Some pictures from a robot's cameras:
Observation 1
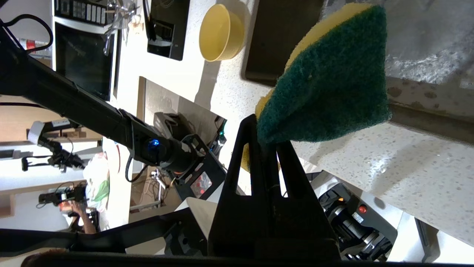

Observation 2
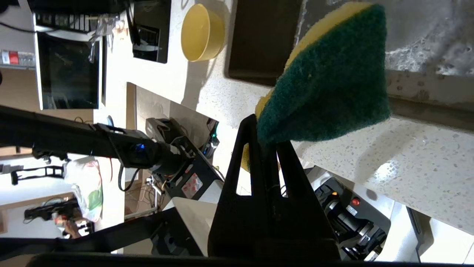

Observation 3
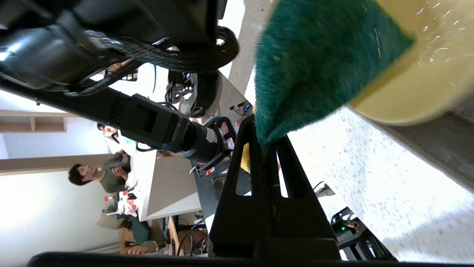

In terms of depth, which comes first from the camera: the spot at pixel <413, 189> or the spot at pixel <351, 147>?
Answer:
The spot at pixel <413, 189>.
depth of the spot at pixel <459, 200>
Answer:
Around 19.4 centimeters.
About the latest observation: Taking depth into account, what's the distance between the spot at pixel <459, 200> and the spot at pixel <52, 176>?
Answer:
Around 394.6 centimeters.
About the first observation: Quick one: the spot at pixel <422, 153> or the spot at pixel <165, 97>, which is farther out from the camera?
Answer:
The spot at pixel <165, 97>.
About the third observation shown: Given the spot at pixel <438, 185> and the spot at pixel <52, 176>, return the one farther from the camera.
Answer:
The spot at pixel <52, 176>.
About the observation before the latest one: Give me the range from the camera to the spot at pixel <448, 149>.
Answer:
Around 24.9 centimeters.
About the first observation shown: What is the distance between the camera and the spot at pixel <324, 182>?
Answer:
Around 104.8 centimeters.
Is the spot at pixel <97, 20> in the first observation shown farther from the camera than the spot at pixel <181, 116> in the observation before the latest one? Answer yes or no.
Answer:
No.
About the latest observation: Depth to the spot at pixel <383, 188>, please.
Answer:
Around 24.7 centimeters.
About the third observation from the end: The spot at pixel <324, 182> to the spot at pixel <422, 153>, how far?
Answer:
Around 81.2 centimeters.
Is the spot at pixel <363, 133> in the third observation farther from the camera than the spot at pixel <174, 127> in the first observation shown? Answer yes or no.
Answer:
No.
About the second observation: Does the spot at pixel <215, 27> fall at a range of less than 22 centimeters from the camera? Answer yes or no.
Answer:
No.
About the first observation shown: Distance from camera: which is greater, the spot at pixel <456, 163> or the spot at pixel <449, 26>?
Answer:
The spot at pixel <449, 26>.
